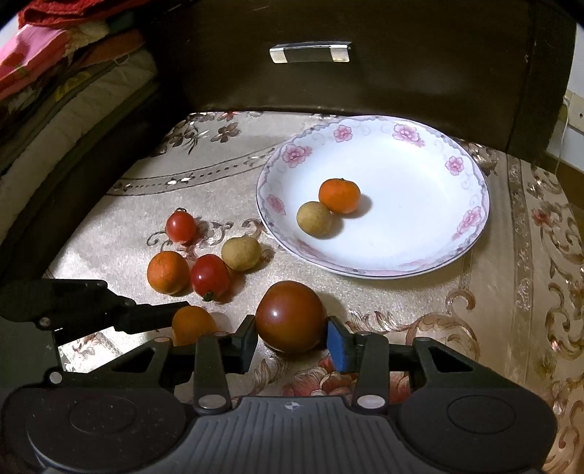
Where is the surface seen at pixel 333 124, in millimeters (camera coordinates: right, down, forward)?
(38, -129, 240)

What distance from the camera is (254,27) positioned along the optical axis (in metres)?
0.222

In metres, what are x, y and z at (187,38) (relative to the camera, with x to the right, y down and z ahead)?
(-0.146, -0.300, 0.259)

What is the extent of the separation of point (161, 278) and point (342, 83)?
267 millimetres

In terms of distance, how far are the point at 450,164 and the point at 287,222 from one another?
14.9cm

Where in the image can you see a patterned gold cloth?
[529,255]

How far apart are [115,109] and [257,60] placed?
0.233 m

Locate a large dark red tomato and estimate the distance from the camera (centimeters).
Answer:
(290, 315), 12.6 centimeters

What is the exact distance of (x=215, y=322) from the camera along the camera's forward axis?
0.173 meters

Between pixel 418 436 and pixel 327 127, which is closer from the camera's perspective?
pixel 418 436

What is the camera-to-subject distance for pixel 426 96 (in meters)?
0.218

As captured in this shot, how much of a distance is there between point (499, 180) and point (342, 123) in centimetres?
16.8

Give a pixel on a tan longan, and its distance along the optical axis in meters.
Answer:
(314, 219), 0.183 meters

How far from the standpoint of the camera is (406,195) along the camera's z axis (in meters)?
0.204

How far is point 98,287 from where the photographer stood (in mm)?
144

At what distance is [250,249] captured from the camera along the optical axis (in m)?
0.192

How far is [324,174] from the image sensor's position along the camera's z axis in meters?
0.235

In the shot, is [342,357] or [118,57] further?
[118,57]

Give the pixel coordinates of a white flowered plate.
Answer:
[431,226]

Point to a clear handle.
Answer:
(310, 55)

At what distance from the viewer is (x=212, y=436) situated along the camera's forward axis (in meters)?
0.043

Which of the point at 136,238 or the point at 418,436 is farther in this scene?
the point at 136,238
